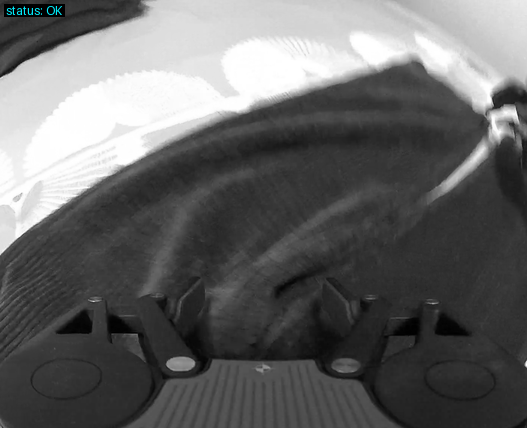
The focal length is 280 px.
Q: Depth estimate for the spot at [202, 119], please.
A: ~30.9 centimetres
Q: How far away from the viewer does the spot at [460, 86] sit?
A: ~49.2 centimetres
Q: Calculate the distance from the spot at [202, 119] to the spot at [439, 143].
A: ~30.7 centimetres
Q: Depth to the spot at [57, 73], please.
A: ~35.7 centimetres
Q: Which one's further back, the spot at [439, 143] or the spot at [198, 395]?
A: the spot at [439, 143]
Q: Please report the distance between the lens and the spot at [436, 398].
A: ~4.2 centimetres
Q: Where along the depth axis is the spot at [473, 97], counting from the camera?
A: ~47.5 centimetres
